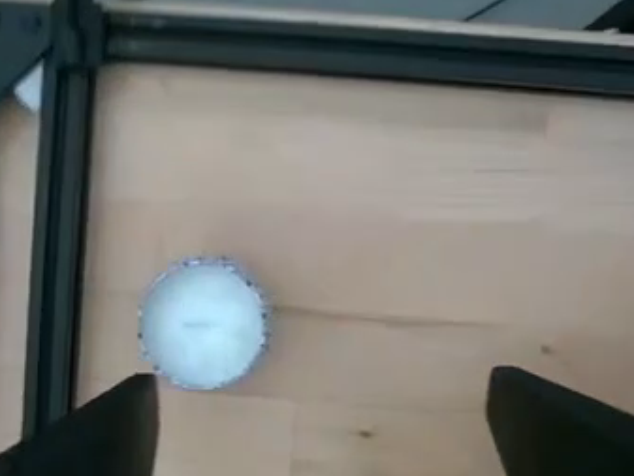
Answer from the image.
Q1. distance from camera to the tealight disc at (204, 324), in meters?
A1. 0.258 m

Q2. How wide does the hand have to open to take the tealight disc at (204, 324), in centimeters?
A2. 5.7 cm

